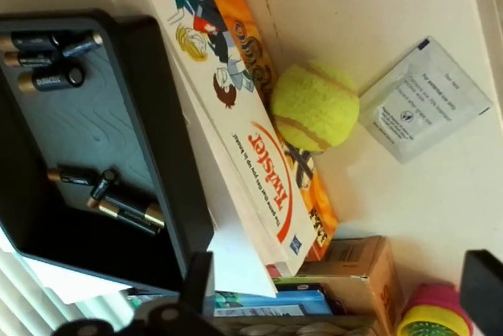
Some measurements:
Prompt: For my lab report, what is the width of the yellow-green tennis ball seen at <314, 99>?
Response: Around 2.3 inches.

Prompt: How wide is the white packet seen at <425, 99>, for grasping purposes?
Response: Around 3.0 inches.

Prompt: How far away from the viewer does the white packet seen at <425, 99> sit?
Response: Around 12.6 inches.

